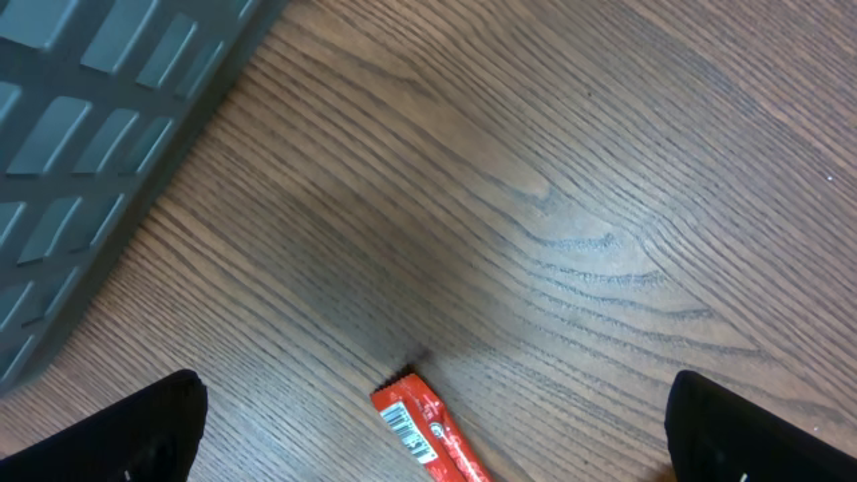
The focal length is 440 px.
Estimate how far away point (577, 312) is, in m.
0.222
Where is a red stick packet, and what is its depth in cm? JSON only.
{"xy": [409, 406], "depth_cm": 21.7}
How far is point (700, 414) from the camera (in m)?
0.082
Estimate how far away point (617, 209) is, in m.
0.217
